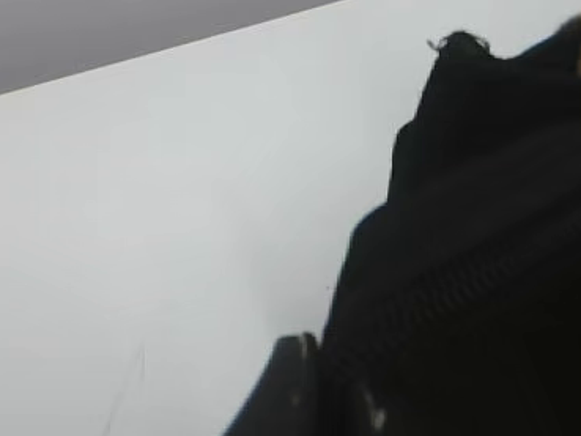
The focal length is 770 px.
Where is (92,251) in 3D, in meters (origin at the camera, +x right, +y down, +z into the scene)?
(-0.094, 0.015, 0.371)

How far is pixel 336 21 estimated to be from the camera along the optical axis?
19.64 inches

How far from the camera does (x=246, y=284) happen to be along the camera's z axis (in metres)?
0.357

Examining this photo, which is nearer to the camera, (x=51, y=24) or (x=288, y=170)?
(x=288, y=170)

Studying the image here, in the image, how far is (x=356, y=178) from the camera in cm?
39.9

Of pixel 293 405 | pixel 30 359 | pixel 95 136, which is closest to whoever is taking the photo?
pixel 293 405

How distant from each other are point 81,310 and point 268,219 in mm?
98

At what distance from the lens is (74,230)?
381mm

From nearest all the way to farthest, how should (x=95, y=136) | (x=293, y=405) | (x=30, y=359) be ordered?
(x=293, y=405), (x=30, y=359), (x=95, y=136)

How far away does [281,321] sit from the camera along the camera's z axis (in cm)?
34.3

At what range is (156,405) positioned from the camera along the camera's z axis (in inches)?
12.35

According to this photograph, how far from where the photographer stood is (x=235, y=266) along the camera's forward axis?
0.364 m

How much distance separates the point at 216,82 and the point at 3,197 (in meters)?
0.138

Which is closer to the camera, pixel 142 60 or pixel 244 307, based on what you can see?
pixel 244 307

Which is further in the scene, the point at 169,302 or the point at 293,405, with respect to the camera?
the point at 169,302

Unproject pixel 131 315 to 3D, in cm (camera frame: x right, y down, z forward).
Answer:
(-6.9, 4.3, 34.3)

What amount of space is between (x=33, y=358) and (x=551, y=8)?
1.226 ft

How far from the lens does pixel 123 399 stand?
0.315 m

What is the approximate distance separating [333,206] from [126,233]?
0.334 ft

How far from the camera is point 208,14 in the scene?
22.56 inches

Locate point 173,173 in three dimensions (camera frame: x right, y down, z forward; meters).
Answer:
(-0.061, -0.023, 0.407)

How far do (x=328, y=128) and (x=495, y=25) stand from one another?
14.1cm

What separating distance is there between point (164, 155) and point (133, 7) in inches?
6.86
